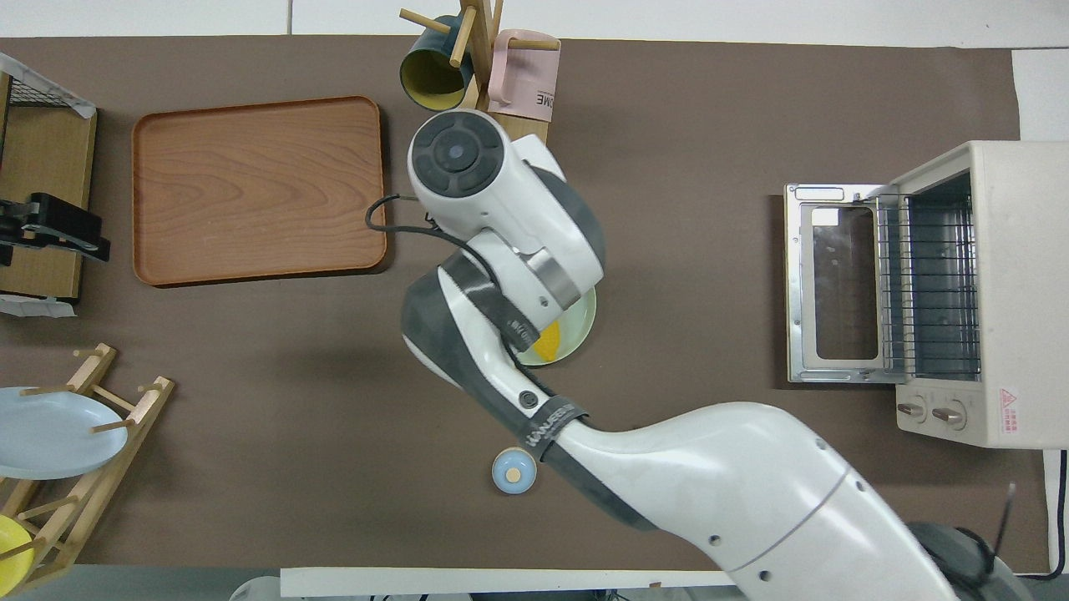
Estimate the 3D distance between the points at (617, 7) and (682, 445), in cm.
76.2
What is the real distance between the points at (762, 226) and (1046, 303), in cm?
34.2
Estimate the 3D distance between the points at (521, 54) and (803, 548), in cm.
58.0
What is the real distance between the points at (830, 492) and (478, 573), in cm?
60.3
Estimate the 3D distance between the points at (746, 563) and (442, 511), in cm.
55.2
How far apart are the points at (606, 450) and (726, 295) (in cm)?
53.3
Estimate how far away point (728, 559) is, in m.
0.358
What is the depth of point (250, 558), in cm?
81.1
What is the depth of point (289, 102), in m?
0.872
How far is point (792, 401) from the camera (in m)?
0.841
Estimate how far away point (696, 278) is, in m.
0.853
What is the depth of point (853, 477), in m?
0.349
